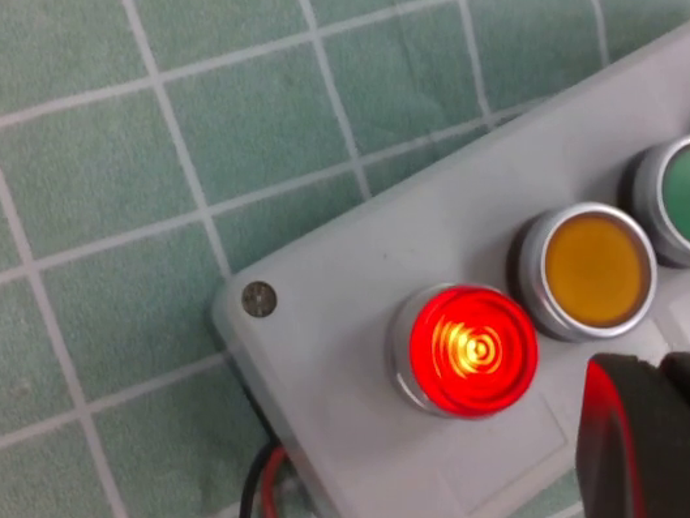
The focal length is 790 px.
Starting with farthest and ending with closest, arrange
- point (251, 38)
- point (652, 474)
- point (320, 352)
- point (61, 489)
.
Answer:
point (251, 38), point (61, 489), point (320, 352), point (652, 474)

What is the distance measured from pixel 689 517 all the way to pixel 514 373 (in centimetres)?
7.4

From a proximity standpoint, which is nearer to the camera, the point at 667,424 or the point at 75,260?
the point at 667,424

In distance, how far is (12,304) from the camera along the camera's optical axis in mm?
204

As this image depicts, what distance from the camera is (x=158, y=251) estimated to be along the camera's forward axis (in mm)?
215

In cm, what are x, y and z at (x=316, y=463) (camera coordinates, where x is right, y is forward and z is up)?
(-0.6, 15.4, -4.0)

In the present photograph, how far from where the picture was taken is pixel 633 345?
0.17 metres

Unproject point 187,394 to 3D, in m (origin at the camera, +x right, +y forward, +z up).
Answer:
(-0.042, 0.212, -0.036)

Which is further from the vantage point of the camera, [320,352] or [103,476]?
[103,476]

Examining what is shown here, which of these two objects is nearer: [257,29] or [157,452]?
[157,452]

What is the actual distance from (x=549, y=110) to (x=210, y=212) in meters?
0.10

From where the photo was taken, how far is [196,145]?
0.22 m

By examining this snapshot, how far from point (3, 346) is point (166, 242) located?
1.90 inches

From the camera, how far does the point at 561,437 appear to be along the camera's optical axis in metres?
0.17

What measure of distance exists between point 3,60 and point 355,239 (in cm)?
11.5

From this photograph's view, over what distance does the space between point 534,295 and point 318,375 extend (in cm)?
4.7

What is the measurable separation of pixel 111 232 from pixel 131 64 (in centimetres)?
4.7

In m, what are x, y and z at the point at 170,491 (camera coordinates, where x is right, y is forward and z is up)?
(-0.045, 0.207, -0.060)

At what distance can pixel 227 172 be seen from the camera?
222mm

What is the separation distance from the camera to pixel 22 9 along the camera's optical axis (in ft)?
0.70

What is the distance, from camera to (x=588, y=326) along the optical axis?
6.30 inches

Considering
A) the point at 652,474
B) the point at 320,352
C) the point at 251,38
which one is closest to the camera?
the point at 652,474

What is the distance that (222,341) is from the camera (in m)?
0.22
